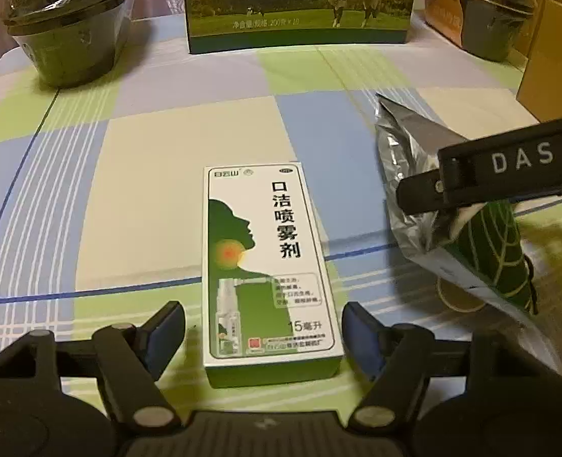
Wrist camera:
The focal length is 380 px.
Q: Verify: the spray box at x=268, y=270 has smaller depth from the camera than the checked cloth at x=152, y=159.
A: yes
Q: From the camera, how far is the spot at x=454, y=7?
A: Roughly 0.390 m.
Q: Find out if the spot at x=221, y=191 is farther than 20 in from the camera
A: no
